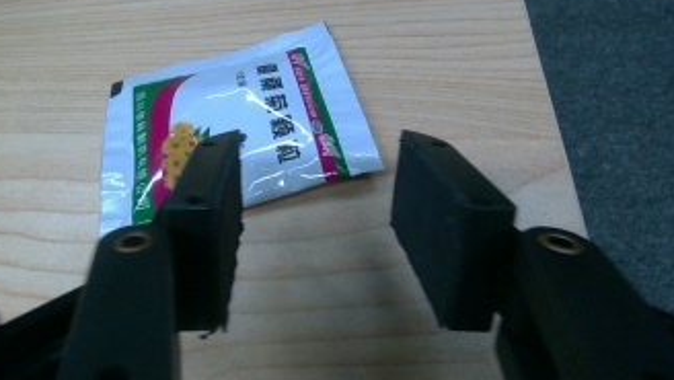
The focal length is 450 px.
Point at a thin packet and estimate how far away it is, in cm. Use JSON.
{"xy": [270, 91], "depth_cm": 14.8}
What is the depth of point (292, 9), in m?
0.18
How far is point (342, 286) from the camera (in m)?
0.12
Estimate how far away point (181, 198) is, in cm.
7.3
